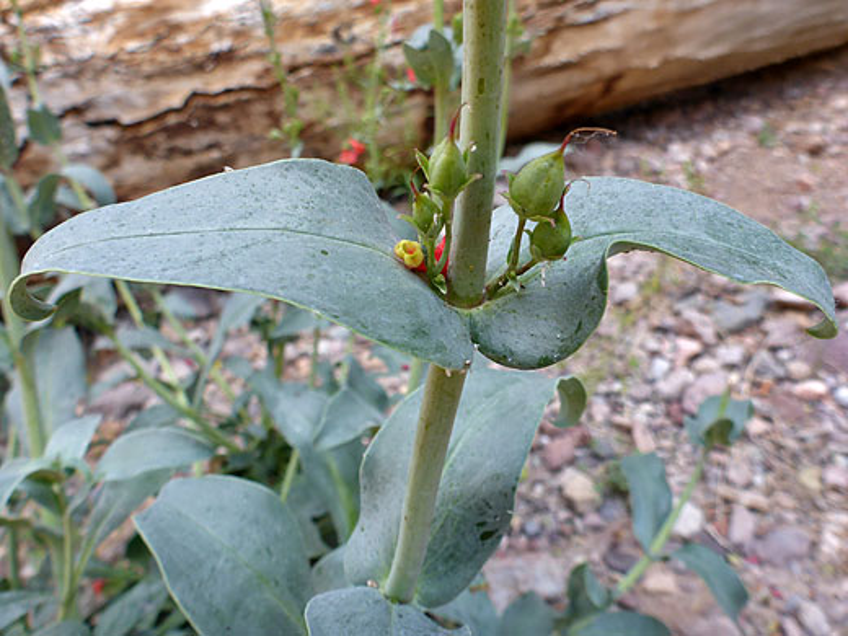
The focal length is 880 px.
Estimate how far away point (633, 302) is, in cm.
46.9
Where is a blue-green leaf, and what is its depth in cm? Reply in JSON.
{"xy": [265, 251], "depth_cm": 14.8}
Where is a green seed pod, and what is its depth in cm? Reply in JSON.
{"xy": [538, 186], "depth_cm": 14.6}
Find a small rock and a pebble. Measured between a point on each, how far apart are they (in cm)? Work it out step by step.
Small rock: pixel (739, 312), depth ~ 45.0 cm
Pebble: pixel (783, 545), depth ~ 34.0 cm
Gap in the image plane ~ 9.3 cm
Depth gap = 45.0 - 34.0 = 11.0 cm
Total distance = sqrt(gap in the image plane**2 + depth gap**2) = sqrt(9.3**2 + 11.0**2) = 14.4 cm
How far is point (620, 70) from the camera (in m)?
0.619
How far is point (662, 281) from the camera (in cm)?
48.2
